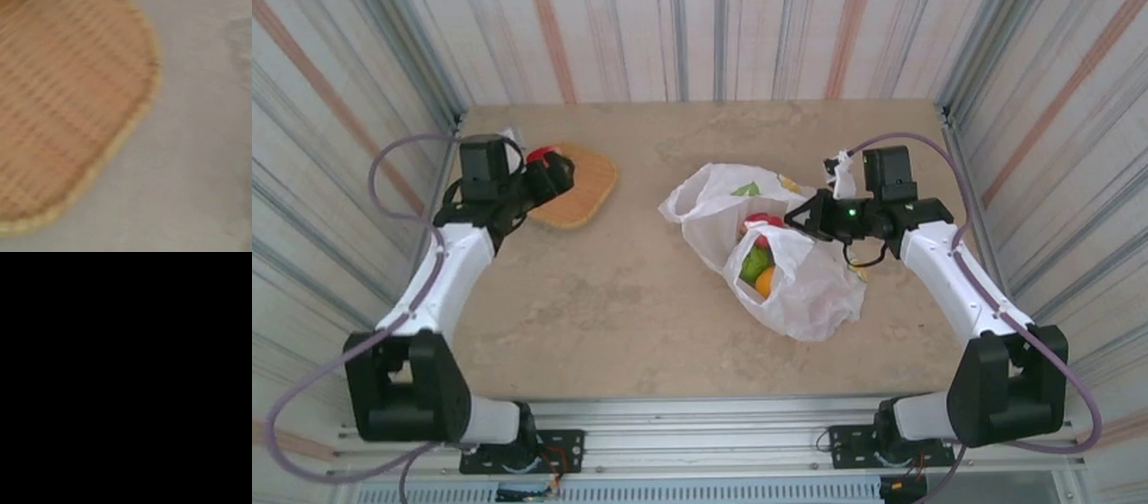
Seen from the camera, the surface at <201, 176> lies at a depth of 33.4 cm.
The depth of the surface at <240, 158> is 35.9 cm.
From the camera's viewpoint, the closer of the surface at <80, 157> and the surface at <216, 89> is the surface at <80, 157>.
Going straight from the surface at <240, 158> to the surface at <97, 22> covers 17.2 cm.
The surface at <59, 125> is at a depth of 26.9 cm.
From the surface at <201, 176> to the surface at <59, 125> it is 13.0 cm.
The range from the camera to the surface at <97, 22> is 29.7 cm.
